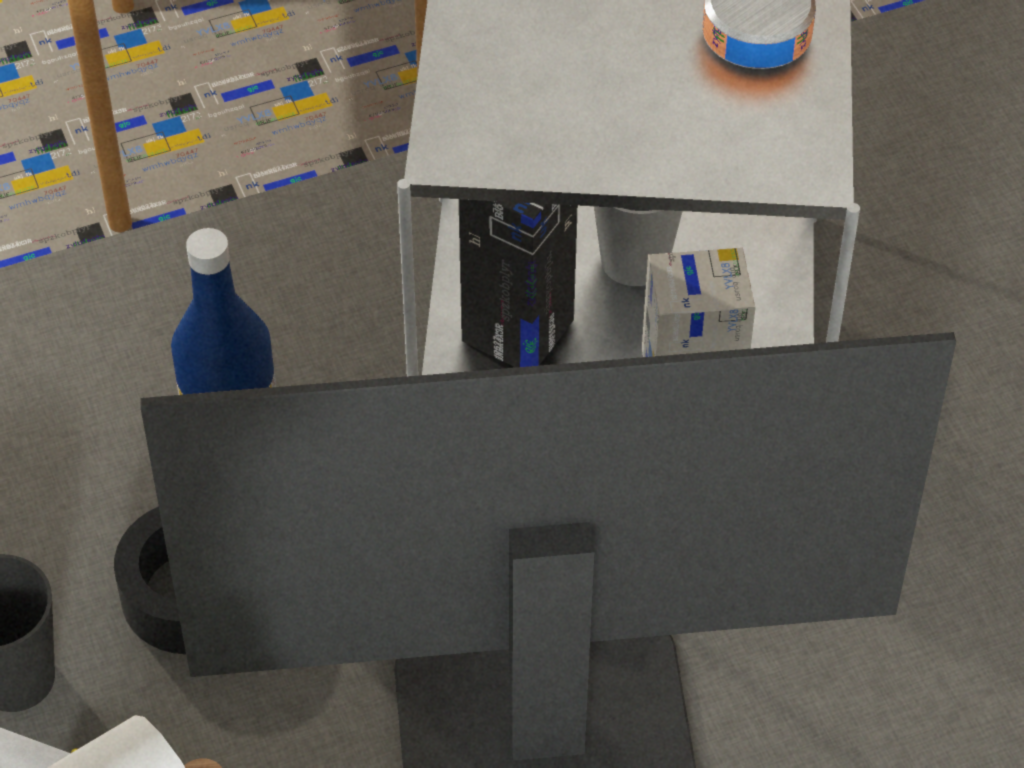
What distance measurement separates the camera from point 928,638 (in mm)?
1999

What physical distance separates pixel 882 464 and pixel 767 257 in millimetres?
540

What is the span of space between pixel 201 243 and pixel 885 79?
80.2cm

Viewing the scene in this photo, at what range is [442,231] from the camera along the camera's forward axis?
88.31 inches

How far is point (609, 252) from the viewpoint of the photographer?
2.18 metres

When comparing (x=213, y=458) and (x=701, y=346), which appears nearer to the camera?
(x=213, y=458)

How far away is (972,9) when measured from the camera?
2.44 metres

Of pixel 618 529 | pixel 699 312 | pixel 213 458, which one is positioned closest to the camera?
pixel 213 458

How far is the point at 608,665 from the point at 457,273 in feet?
1.36

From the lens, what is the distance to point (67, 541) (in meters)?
2.05

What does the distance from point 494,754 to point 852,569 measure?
317mm

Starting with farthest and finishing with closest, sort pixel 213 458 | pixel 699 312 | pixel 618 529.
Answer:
pixel 699 312
pixel 618 529
pixel 213 458

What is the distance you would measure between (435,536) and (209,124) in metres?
1.55

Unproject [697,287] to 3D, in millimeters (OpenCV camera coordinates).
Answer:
(149, -78, 2041)

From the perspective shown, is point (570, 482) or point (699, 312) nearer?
point (570, 482)

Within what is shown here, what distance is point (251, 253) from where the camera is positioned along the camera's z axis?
224.5cm

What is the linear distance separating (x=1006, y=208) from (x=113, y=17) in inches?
56.49

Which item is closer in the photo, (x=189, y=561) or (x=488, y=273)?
(x=189, y=561)

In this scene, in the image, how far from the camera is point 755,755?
1.93 metres

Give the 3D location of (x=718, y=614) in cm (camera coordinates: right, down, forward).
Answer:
(14.9, 16.7, 183.7)

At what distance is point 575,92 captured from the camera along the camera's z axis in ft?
6.32

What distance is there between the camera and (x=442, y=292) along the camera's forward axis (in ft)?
7.22

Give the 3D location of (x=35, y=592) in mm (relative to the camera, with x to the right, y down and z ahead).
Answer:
(-362, 158, 1929)
